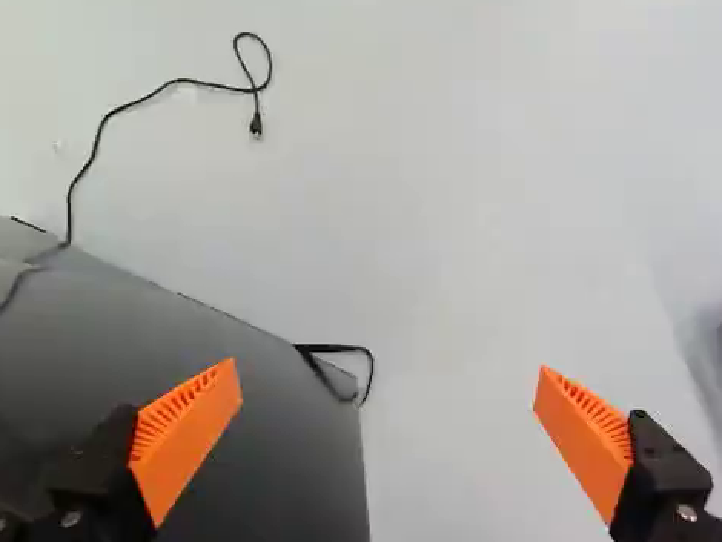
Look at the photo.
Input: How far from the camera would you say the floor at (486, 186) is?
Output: 97.8 centimeters.
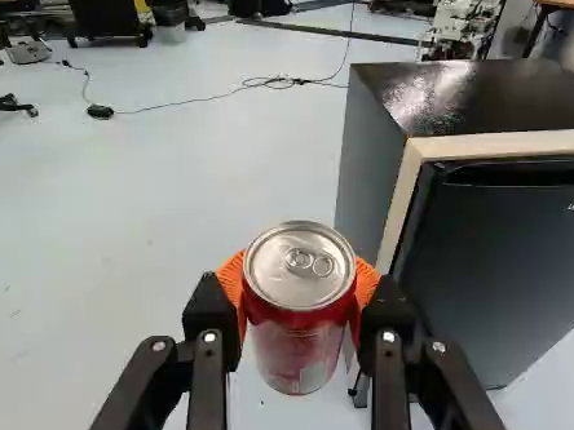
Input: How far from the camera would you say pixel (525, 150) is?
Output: 38.1 centimeters.
